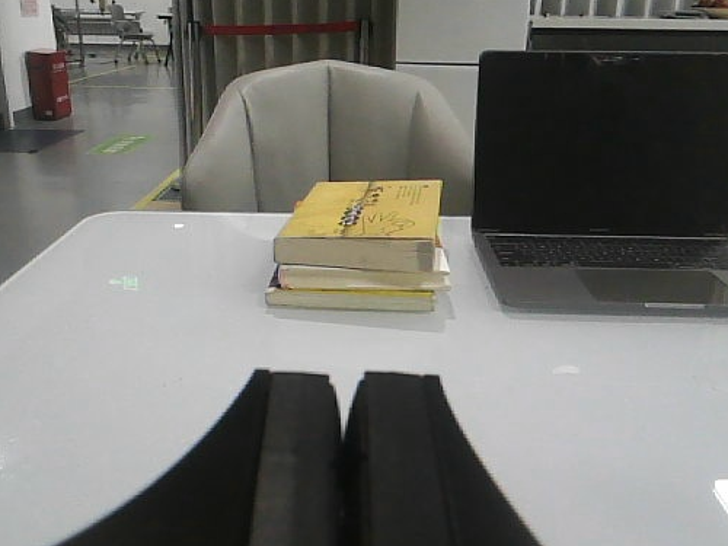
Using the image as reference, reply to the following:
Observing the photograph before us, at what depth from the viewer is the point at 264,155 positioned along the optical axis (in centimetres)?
115.7

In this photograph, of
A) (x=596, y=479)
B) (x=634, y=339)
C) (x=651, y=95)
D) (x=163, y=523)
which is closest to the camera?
(x=163, y=523)

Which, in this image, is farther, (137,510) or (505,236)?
(505,236)

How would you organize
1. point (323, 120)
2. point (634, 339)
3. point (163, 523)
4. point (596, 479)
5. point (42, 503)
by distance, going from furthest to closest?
point (323, 120) > point (634, 339) > point (596, 479) > point (42, 503) > point (163, 523)

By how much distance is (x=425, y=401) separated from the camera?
107 mm

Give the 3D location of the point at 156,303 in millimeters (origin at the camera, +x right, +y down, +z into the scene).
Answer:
(-192, 28, 657)

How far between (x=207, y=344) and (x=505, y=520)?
520mm

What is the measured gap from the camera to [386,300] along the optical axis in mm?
643

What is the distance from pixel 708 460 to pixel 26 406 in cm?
44.6

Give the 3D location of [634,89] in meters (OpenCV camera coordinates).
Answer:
(0.301, -0.205, 0.807)

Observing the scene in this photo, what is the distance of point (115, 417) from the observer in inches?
18.96

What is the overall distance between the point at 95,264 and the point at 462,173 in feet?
2.00

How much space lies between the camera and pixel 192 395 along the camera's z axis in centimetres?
50.9

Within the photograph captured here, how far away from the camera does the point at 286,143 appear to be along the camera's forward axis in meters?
1.17

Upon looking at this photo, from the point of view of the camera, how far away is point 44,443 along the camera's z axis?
0.45m

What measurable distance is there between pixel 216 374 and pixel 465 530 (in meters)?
0.48

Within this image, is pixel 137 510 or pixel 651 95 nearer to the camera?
pixel 137 510

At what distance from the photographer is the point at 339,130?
3.957 feet

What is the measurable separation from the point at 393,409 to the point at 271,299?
552mm

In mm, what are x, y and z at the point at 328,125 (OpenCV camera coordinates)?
(-61, -250, 1206)

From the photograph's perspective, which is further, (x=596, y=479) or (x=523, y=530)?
(x=596, y=479)

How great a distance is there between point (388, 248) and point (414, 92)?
62.9cm

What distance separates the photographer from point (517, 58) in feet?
2.61
